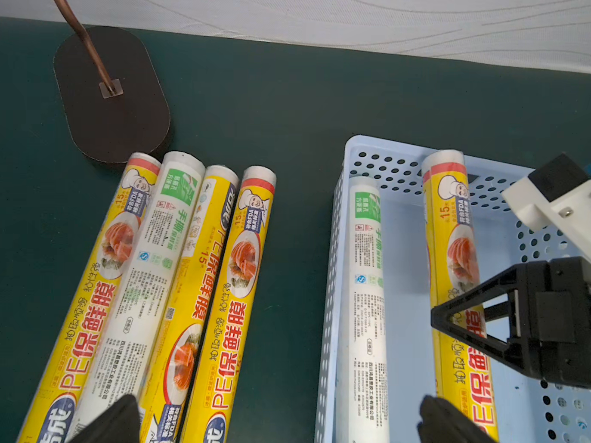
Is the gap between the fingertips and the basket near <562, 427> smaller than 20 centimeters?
No
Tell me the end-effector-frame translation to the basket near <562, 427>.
27.1 centimeters right / 18.2 centimeters down / 11.5 centimeters forward
